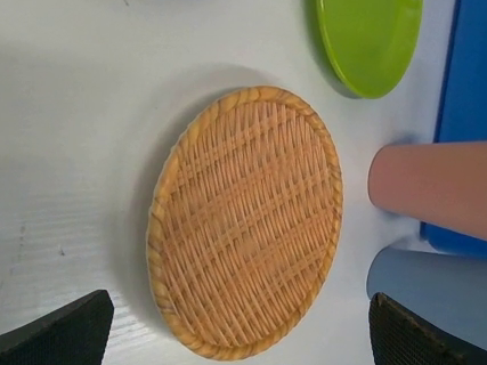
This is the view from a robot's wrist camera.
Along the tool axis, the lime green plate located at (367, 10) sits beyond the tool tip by 11 in.
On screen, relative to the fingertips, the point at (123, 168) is higher.
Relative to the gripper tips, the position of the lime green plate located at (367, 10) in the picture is higher.
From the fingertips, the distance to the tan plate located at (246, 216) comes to 6 in.
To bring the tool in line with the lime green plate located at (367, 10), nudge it right.
